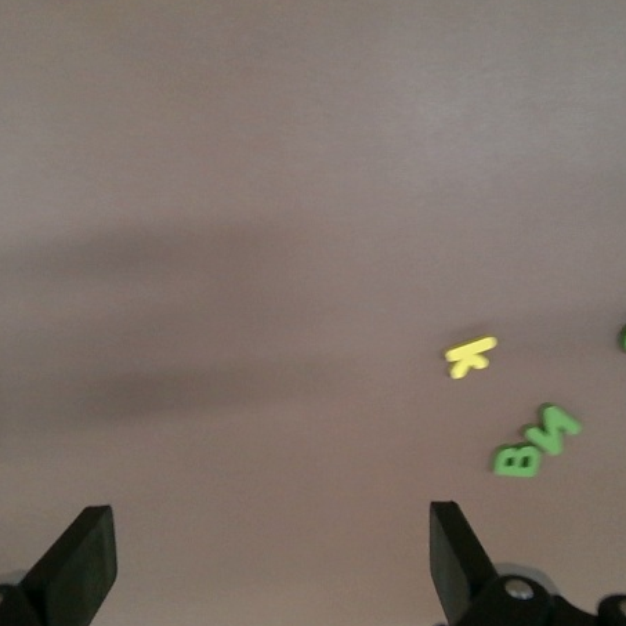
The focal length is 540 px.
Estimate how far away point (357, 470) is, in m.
0.40
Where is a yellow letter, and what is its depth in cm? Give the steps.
Pixel: (470, 355)
Opposite edges: (449, 366), (495, 346)
Apparent size = sqrt((495 - 449)**2 + (366 - 346)**2) = 50 px
Physical size ~ 3.5 cm
Distance from the camera = focal length * physical size / apparent size = 540 * 3.5 / 50 = 37.8 cm
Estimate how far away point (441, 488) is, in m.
0.40
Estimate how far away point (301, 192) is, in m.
0.35
